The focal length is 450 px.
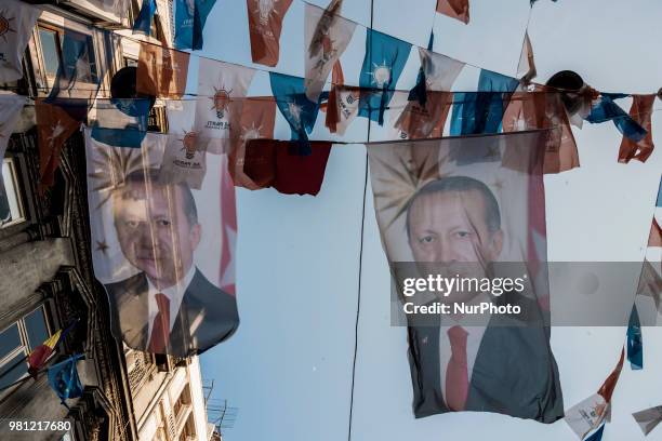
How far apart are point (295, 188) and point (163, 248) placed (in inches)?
125

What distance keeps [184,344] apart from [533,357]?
7036mm

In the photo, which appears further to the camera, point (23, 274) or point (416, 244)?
point (23, 274)

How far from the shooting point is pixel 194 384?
19.8 m

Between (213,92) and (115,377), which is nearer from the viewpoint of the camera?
(213,92)

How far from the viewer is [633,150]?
1030 cm

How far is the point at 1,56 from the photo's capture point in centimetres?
799

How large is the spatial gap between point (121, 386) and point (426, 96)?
38.4ft

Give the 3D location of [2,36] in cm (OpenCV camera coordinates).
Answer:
(-584, -328, 793)

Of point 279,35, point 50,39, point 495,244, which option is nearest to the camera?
point 495,244

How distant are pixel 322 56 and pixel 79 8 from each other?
7.17 meters

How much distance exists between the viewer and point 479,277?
7.96 metres

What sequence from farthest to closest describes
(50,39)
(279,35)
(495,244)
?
(50,39), (279,35), (495,244)

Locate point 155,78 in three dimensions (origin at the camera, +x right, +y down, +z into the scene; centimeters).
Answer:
(-365, -295, 927)

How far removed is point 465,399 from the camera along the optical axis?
830 cm

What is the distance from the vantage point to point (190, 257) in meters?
9.52

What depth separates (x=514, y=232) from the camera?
7.82 metres

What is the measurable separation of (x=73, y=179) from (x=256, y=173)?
4.96m

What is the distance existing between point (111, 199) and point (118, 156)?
0.96m

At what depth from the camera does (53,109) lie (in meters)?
8.80

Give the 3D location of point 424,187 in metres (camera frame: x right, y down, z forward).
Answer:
(1.67, -0.59, 7.95)

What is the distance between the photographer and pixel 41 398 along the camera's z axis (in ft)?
34.0

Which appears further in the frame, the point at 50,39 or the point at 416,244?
the point at 50,39
